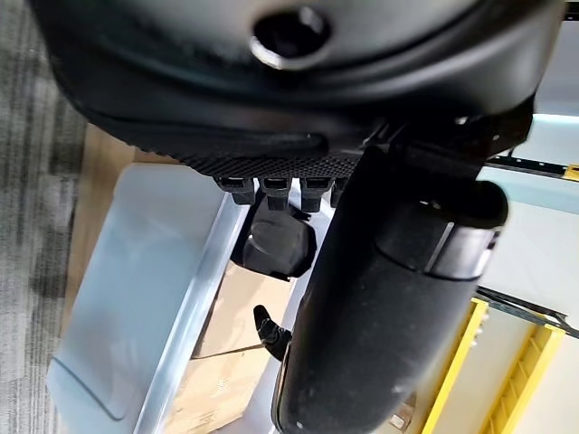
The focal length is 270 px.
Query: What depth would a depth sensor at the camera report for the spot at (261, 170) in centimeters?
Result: 9.4 cm
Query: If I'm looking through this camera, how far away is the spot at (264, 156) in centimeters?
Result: 6.5 cm
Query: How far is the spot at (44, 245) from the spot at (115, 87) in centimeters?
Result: 72.8 cm
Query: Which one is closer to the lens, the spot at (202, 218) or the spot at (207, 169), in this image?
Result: the spot at (207, 169)
